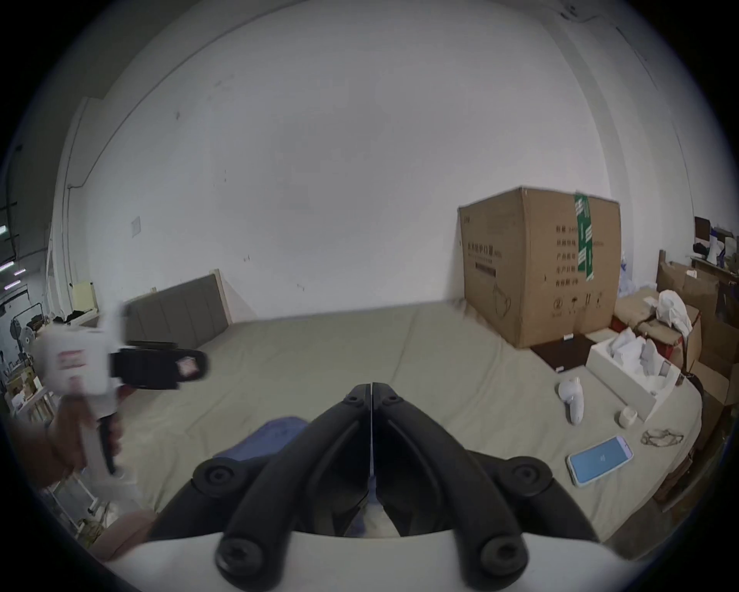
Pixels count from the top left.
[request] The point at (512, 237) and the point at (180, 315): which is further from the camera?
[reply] The point at (180, 315) is more distant.
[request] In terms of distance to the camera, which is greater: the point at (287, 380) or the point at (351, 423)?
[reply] Probably the point at (287, 380).
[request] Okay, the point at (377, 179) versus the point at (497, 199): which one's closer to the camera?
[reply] Pretty sure it's the point at (497, 199).
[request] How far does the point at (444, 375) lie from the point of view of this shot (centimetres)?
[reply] Somewhere near 55.0 centimeters.
